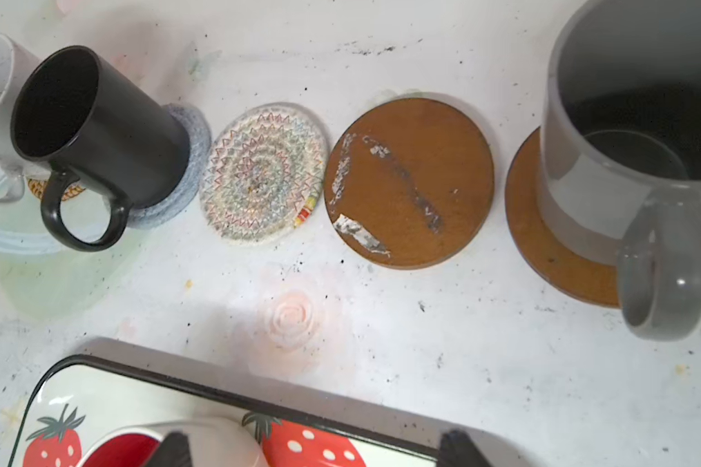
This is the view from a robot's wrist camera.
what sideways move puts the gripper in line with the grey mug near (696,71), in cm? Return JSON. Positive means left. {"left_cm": -16.5}
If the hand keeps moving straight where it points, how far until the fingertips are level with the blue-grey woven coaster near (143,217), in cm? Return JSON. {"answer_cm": 26.9}
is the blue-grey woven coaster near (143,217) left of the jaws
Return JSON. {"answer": true}
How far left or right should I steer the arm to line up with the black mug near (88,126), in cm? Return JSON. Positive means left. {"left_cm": 13.9}
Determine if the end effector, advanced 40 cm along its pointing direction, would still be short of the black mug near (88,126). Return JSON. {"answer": false}
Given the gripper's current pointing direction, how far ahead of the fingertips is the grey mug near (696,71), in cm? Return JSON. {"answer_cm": 13.3}
